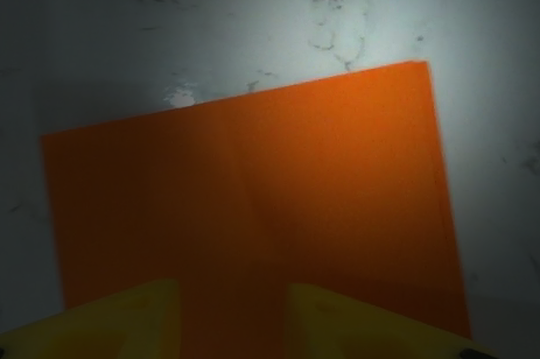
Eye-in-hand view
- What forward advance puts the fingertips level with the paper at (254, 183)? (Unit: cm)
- Still 1.7cm.
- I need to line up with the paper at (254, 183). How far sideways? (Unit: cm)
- 0.5cm right, more or less.
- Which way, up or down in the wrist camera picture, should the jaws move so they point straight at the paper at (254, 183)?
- Up, toward the paper at (254, 183).
